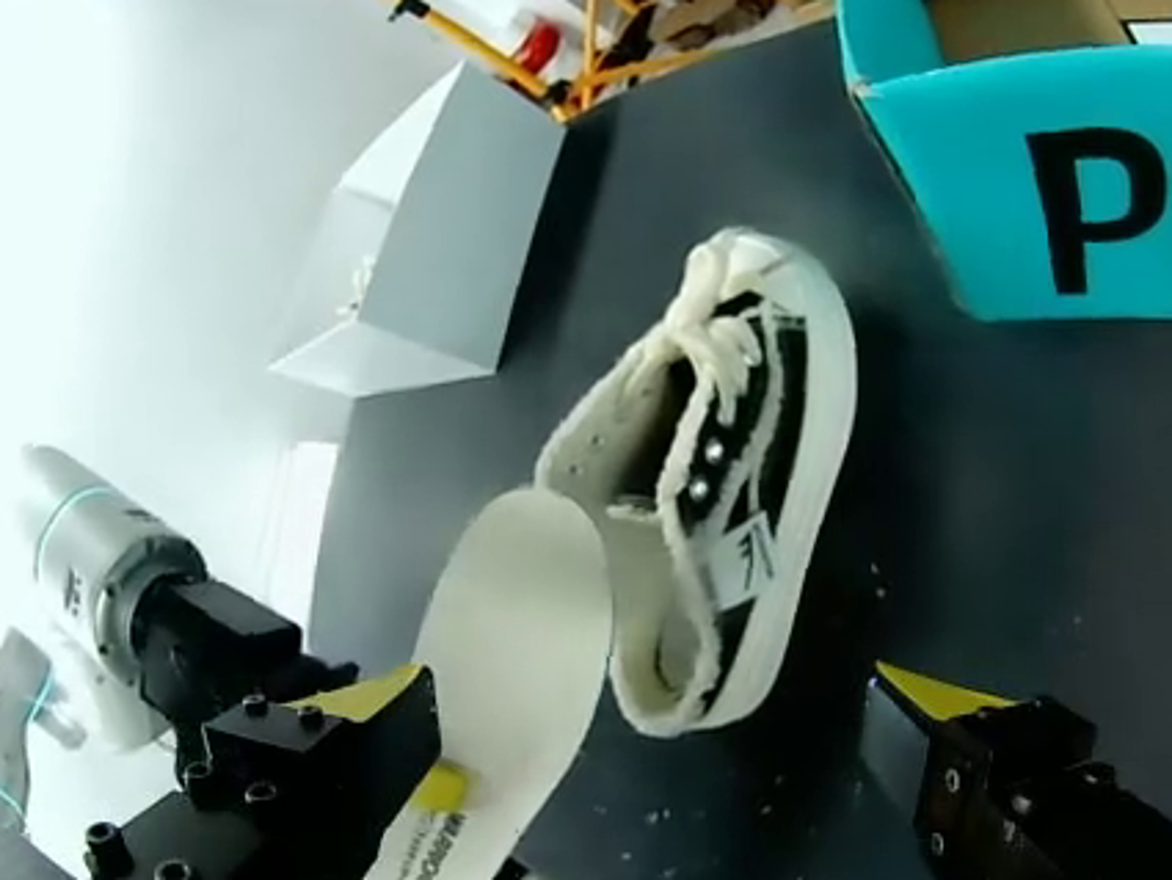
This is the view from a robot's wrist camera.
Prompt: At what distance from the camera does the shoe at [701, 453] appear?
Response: 0.231 meters

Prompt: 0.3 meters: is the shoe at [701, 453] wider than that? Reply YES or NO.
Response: NO

